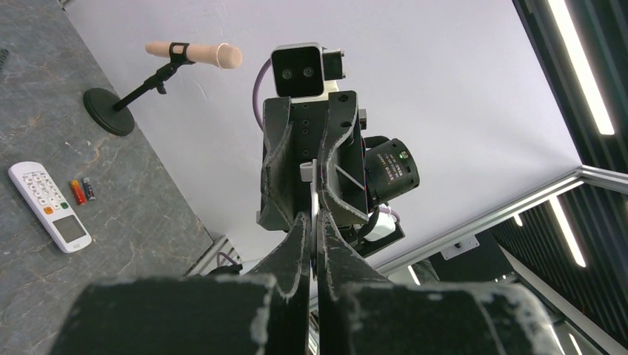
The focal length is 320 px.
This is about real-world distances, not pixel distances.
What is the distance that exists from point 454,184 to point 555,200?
3.465 meters

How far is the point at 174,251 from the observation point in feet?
2.232

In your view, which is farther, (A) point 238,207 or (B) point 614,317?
(B) point 614,317

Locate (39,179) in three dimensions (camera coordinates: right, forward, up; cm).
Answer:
(-40.4, 45.7, -0.2)

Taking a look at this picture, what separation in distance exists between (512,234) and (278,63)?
533.4 centimetres

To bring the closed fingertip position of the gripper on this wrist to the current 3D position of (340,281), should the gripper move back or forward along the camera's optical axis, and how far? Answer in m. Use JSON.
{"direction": "back", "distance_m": 0.076}

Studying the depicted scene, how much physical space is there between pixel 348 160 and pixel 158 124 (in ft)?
2.546

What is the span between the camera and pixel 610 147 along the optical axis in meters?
2.360

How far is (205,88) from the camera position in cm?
82.4

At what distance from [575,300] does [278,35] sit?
16.710 ft

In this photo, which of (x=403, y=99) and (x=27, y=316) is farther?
(x=403, y=99)

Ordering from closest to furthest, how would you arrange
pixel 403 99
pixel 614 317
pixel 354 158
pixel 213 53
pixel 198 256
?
pixel 354 158, pixel 213 53, pixel 198 256, pixel 403 99, pixel 614 317

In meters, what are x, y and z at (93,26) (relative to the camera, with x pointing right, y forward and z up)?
(-0.577, 0.808, 0.389)

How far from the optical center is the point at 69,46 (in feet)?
2.268

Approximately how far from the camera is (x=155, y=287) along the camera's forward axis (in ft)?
0.110

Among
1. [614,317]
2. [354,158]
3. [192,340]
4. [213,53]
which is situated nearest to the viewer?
[192,340]

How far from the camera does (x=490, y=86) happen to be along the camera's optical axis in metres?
0.788

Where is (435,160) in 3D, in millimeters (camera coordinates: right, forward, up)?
(305, 832, 46)

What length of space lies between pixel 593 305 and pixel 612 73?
3.000 m

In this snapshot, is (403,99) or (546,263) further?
(546,263)

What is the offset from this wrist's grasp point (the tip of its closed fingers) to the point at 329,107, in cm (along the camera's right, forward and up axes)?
(1.0, 8.5, 7.1)

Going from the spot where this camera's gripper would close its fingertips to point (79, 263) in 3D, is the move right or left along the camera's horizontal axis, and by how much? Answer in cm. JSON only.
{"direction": "left", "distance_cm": 35.6}

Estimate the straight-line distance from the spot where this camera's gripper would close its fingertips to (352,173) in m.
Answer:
0.083

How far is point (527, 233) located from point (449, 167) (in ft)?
14.009

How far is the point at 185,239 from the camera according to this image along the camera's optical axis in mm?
735

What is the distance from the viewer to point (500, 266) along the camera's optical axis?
3.104 ft

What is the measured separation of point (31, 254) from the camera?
1.376ft
